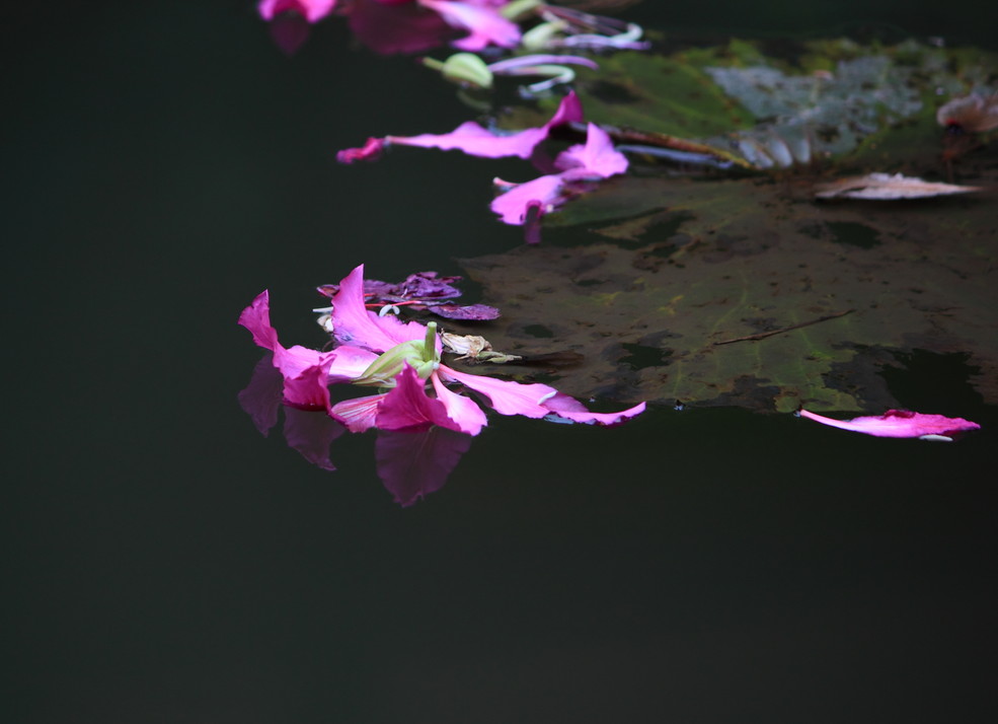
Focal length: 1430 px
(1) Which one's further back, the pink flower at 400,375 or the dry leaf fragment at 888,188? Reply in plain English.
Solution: Comparing the dry leaf fragment at 888,188 and the pink flower at 400,375, the more distant object is the dry leaf fragment.
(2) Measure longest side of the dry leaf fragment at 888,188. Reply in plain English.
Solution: In real life, the dry leaf fragment at 888,188 is about 5.9 cm long.
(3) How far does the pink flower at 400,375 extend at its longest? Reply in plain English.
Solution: The estimated length of the pink flower at 400,375 is 11.1 cm.
